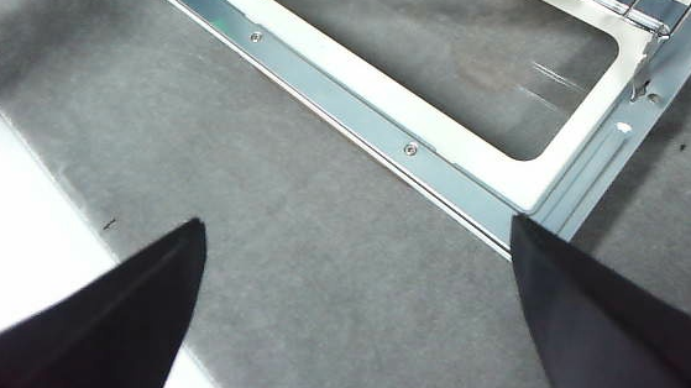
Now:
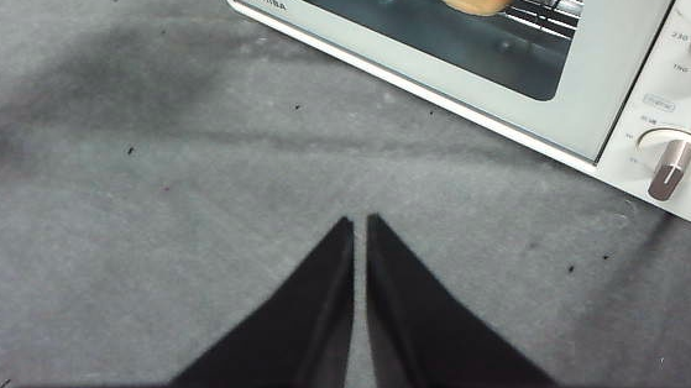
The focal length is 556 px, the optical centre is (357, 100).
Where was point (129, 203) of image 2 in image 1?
[219, 63]
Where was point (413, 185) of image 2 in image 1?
[512, 56]
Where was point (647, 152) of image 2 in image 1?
out of view
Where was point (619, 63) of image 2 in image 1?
out of view
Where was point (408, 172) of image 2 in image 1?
[507, 41]
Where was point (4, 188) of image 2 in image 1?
[103, 45]
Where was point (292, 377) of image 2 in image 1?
on the gripper
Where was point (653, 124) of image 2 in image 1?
out of view
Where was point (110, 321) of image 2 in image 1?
[206, 172]
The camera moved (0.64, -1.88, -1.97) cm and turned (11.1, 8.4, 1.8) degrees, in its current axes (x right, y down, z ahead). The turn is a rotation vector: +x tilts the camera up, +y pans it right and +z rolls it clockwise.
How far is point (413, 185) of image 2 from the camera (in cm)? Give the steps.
In image 1: (512, 56)
Lens distortion: small
Corrected for the turn = (512, 56) rotated by (-11.1, -8.4, -1.8) degrees = (427, 160)
Shift in y = 160 - 185 = -25 px
Pixels from centre = 160 - 100 = 60 px
Depth = (focal length × move down - pixels from centre × move ahead) / shift = (556 × (-1.88) - 60 × (-1.97)) / (-25) = (-1045.28 - (-118.2)) / (-25) = -927.08 / (-25) = 37.1 cm
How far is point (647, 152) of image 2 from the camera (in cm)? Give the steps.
In image 1: out of view, so can't triangulate
Depth ≈ 28.4 cm
